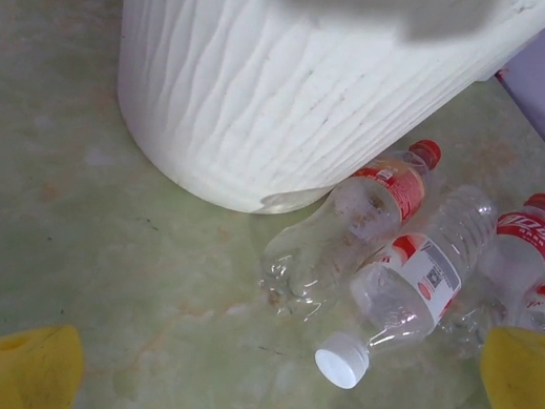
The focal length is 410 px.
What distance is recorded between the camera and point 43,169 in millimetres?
280

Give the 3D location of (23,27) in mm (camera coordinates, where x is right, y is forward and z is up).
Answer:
(-199, 325, 141)

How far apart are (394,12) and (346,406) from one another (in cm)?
25.5

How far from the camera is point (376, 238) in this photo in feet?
1.025

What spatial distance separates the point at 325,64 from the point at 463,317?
28.1cm

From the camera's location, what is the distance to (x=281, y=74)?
0.199 m

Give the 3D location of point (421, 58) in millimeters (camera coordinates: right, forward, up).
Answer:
(68, 184, 66)

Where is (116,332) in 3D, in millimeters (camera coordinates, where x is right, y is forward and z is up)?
(-95, 253, -78)

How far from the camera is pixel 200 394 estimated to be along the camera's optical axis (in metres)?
0.257

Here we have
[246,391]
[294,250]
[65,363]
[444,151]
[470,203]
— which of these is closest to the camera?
[65,363]

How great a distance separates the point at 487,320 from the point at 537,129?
45.5 centimetres

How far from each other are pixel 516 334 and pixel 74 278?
0.246 metres

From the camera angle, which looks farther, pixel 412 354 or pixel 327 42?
pixel 412 354

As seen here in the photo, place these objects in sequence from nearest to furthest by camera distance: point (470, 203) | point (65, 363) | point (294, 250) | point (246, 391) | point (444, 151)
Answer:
point (65, 363)
point (246, 391)
point (294, 250)
point (470, 203)
point (444, 151)

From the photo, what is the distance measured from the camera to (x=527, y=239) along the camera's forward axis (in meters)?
0.377

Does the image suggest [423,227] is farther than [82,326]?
Yes

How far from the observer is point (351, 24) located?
17.1 centimetres

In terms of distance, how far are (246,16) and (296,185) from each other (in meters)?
0.135

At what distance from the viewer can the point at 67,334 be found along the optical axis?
89 mm

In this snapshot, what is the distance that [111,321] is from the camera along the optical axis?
0.255 metres

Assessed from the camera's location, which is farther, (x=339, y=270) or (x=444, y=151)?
(x=444, y=151)

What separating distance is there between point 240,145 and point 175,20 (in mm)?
78

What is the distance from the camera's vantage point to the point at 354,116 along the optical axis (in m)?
0.220
